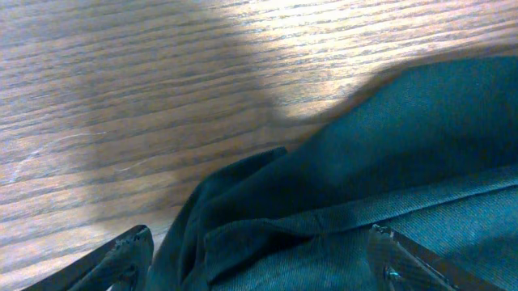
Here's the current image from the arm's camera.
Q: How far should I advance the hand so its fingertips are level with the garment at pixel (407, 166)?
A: Roughly 6.0 cm ahead of the tips.
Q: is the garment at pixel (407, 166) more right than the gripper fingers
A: Yes.
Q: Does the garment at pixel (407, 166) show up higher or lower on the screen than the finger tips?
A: The garment at pixel (407, 166) is higher in the image.
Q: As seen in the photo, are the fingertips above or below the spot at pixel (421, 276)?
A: The fingertips appear above the spot at pixel (421, 276) in the photo.
